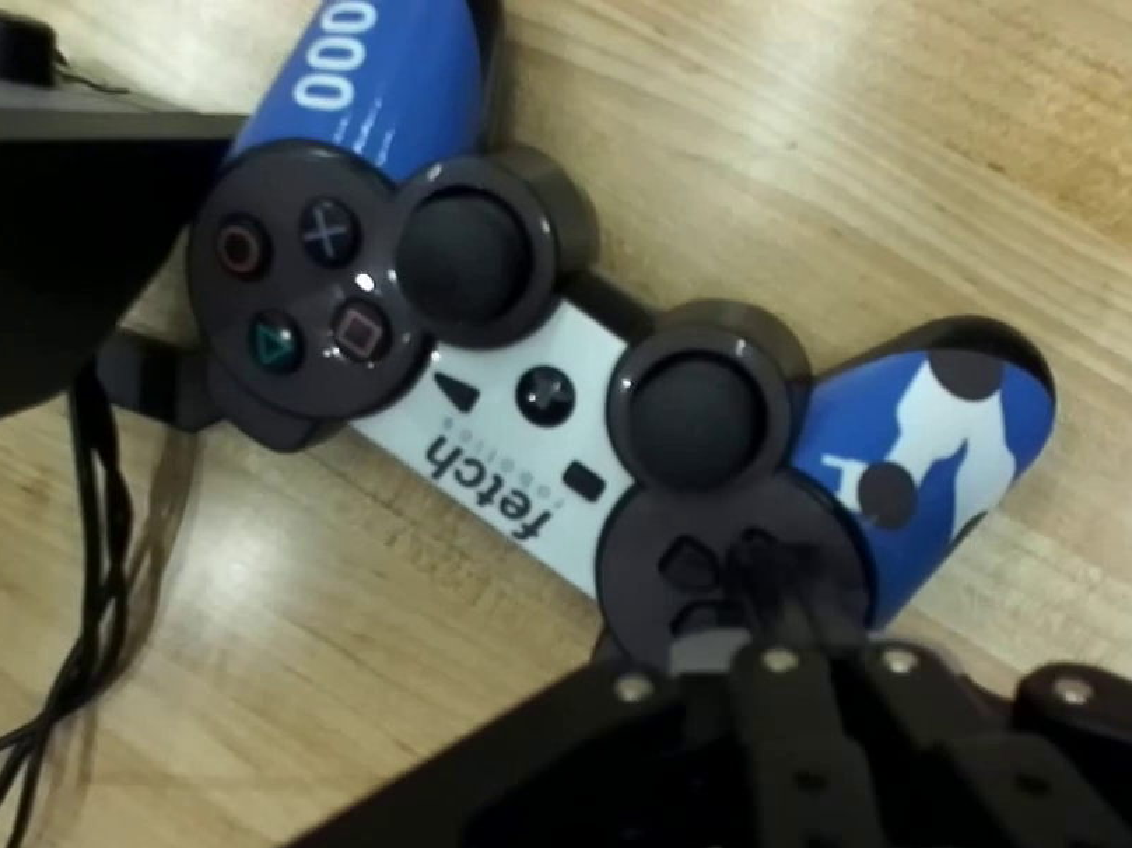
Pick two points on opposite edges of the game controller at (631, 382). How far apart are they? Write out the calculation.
True size ≈ 13.7 cm
Opposite edges: (240, 138), (933, 571)
Size in pixels = sqrt((933 - 240)^2 + (571 - 138)^2) = 817 px
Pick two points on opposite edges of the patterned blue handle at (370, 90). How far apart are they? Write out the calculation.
True size ≈ 3.6 cm
Opposite edges: (269, 90), (482, 90)
Size in pixels = 482 - 269 = 213 px
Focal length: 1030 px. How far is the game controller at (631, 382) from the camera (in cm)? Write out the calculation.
Distance = focal length * true size / size in pixels = 1030 * 13.7 / 817 = 17.3 cm
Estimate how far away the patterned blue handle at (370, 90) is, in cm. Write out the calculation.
Distance = focal length * true size / size in pixels = 1030 * 3.6 / 213 = 17.4 cm
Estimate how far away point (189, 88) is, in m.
0.219
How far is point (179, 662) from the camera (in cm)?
25.3
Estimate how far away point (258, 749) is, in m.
0.254
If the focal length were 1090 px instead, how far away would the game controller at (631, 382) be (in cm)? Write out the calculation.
Distance = focal length * true size / size in pixels = 1090 * 13.7 / 817 = 18.3 cm
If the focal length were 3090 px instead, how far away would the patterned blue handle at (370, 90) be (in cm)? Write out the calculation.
Distance = focal length * true size / size in pixels = 3090 * 3.6 / 213 = 52.2 cm
